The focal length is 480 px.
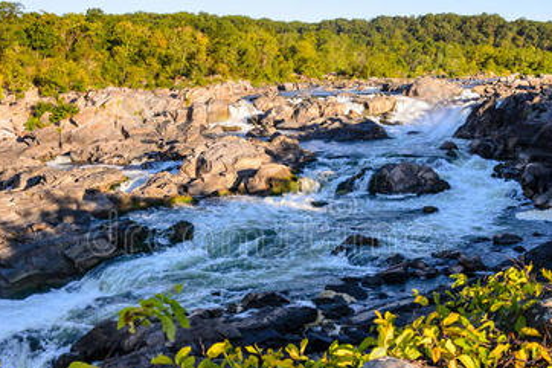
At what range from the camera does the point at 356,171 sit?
25.0 m

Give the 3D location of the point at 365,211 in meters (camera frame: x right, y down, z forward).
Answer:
(3.71, 1.17, 20.22)

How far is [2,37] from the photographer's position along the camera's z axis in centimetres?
5117

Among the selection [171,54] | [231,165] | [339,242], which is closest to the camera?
[339,242]

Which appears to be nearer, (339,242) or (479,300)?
(479,300)

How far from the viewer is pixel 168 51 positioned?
66.5m

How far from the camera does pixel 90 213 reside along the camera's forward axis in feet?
61.7

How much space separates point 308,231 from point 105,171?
11.4 metres

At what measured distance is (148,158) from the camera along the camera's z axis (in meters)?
30.2

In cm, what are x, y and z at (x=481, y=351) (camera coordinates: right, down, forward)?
(99, 81, 229)

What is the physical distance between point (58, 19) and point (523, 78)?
199 feet

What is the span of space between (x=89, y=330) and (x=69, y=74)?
42.9 meters

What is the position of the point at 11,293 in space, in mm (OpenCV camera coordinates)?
(-7844, 3257, 13940)

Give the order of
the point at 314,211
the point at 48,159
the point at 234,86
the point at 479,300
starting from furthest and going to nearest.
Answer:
the point at 234,86
the point at 48,159
the point at 314,211
the point at 479,300

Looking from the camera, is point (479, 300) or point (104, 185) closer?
point (479, 300)

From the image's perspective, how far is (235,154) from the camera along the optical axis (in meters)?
24.7

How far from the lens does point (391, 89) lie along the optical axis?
172 feet

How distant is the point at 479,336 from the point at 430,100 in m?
43.0

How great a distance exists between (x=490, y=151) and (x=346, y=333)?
69.1 feet

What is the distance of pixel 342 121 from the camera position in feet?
121

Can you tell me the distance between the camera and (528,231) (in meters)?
17.2

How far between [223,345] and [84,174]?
22.0m

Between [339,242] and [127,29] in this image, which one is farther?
[127,29]
